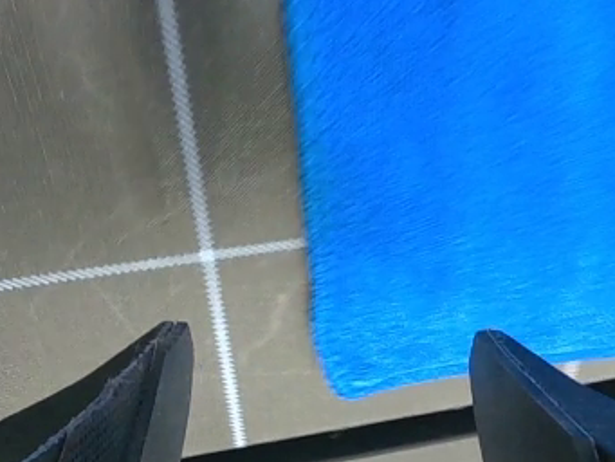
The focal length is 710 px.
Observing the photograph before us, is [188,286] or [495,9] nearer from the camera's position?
[495,9]

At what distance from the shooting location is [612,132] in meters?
0.165

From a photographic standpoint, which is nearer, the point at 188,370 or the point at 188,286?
the point at 188,370

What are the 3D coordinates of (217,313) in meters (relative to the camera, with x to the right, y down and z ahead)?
(-0.023, 0.021, 0.180)

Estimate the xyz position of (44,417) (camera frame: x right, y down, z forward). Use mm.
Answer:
(-35, 25, 94)

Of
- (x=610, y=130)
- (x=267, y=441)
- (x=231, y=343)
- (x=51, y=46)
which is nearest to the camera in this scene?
(x=51, y=46)

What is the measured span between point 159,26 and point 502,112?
0.248ft

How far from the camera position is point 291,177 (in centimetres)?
16.1

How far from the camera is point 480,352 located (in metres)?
0.135

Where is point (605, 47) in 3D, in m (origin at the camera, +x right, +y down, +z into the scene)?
(0.065, -0.040, 0.153)

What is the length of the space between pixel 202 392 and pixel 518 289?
9.0 centimetres

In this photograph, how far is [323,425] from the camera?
8.31 inches

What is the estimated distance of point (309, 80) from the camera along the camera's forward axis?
14.8cm

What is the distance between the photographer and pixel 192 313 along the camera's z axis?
0.586 feet

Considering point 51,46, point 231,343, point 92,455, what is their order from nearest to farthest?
point 92,455 → point 51,46 → point 231,343

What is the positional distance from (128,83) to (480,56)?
0.239 ft

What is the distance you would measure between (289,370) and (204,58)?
0.092m

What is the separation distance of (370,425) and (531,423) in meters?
0.119

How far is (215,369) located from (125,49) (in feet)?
0.293

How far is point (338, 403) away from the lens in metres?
0.206

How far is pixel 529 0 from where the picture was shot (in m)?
0.144

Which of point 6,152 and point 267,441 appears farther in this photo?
point 267,441

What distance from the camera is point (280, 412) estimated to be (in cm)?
20.5
